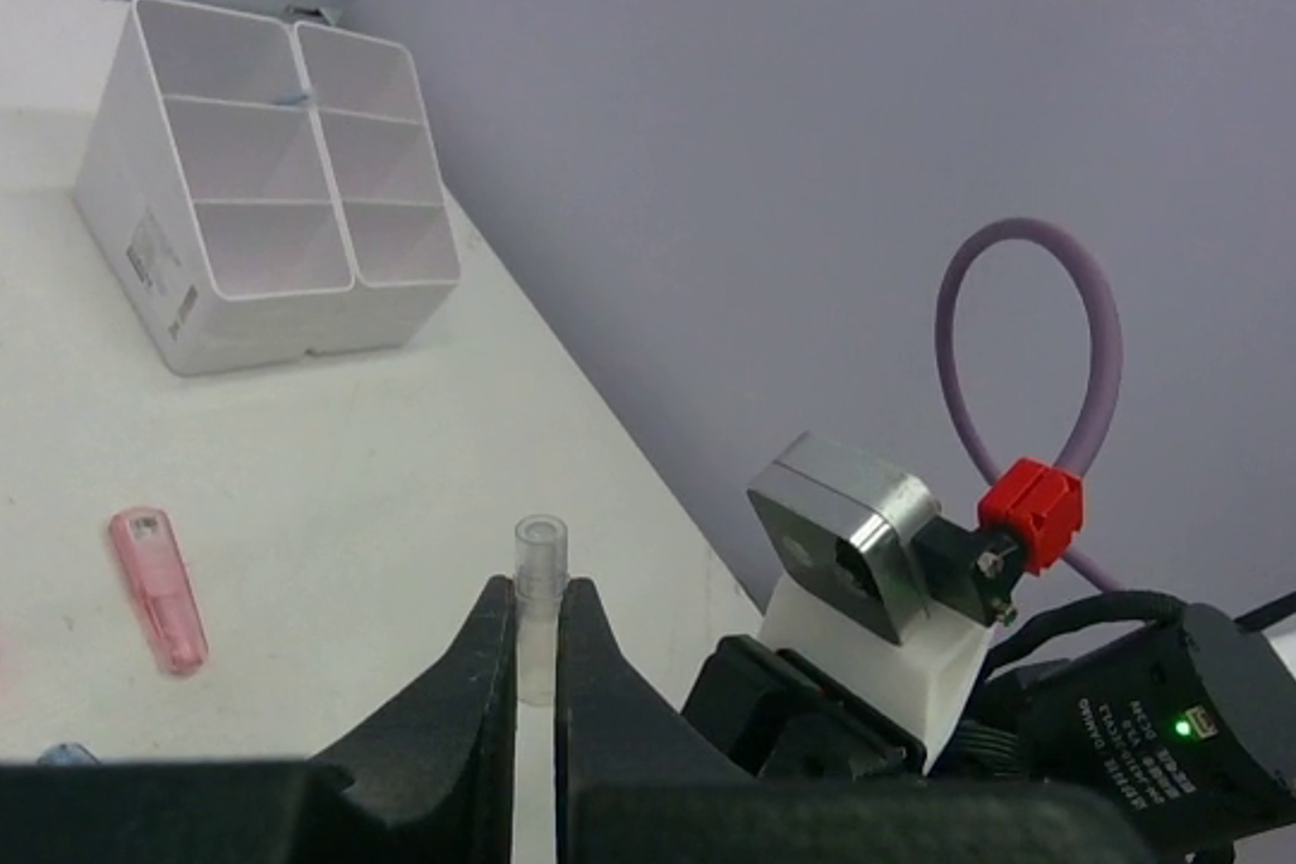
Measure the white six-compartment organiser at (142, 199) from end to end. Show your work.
Physical size ≈ 22.0 cm
Endpoints: (75, 200), (433, 147)
Apparent size = √((433 − 75)² + (200 − 147)²) = 362 px
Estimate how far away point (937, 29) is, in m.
0.618
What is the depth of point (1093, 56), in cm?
57.5
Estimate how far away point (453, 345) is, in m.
0.697
